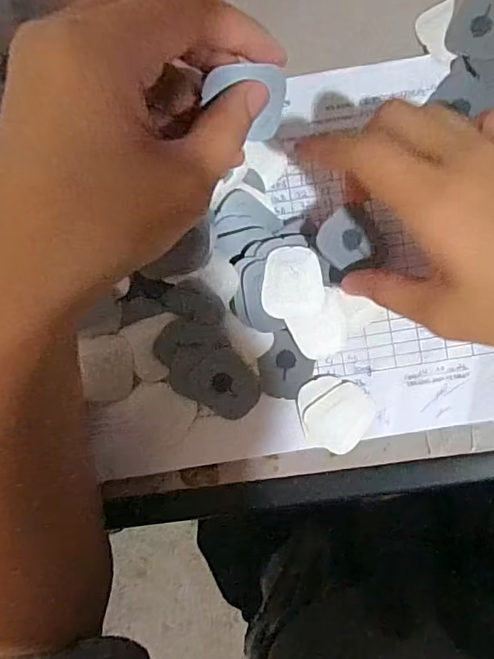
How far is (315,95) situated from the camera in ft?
0.993

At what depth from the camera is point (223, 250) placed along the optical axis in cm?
29.2

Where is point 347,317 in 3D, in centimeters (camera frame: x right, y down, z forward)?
(5.9, -0.6, 28.8)

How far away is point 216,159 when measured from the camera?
222 millimetres

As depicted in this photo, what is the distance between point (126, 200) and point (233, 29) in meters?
0.082

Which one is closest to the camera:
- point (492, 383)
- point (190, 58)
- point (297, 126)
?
point (190, 58)

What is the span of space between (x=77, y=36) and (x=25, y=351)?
0.107 meters

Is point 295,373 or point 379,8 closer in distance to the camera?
point 295,373

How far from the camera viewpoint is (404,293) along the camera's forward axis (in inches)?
9.50

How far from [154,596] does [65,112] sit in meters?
1.094

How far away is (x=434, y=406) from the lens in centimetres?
27.8

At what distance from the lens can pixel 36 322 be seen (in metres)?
0.201

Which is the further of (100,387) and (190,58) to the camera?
(100,387)

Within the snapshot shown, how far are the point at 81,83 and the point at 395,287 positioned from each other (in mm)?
149

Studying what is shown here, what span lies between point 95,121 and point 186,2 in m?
0.054

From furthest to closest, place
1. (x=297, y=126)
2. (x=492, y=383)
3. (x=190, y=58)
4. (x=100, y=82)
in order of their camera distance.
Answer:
(x=297, y=126), (x=492, y=383), (x=190, y=58), (x=100, y=82)

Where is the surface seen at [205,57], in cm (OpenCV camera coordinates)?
(-1.4, -11.6, 24.1)

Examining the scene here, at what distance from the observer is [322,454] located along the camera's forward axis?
292 mm

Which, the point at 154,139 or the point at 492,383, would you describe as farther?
the point at 492,383

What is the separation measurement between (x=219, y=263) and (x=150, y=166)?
0.094 meters

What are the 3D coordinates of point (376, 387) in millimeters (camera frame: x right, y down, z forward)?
(75, 34, 285)

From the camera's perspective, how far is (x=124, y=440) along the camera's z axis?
312 mm

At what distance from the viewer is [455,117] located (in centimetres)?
22.2
